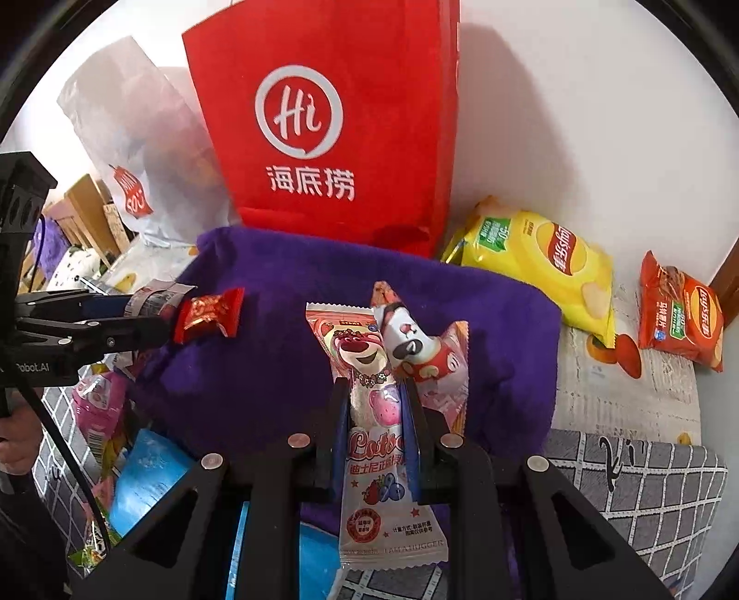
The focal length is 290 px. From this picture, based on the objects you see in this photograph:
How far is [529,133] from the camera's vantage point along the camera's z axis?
0.699ft

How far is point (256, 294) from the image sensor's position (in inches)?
10.21

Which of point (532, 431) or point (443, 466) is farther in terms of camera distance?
point (532, 431)

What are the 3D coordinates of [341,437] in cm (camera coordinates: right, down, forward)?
(-1.1, 3.9, 8.4)

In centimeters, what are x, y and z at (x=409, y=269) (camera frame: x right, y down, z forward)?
(2.9, -3.8, 23.6)

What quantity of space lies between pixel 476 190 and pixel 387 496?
30.5 cm

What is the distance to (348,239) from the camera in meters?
0.26

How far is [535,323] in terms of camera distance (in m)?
0.19

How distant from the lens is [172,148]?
21.6cm

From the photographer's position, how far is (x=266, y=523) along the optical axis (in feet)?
0.15

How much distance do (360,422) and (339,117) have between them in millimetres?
196

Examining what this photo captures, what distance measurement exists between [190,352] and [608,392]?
380 mm

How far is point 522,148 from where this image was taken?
0.23 meters

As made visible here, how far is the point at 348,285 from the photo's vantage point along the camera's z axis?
0.833 feet

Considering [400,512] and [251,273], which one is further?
[251,273]

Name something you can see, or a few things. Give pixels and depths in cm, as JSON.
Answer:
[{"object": "bear-print packet", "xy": [374, 416], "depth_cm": 10.3}]

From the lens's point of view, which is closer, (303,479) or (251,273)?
(303,479)

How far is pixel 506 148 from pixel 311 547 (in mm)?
354
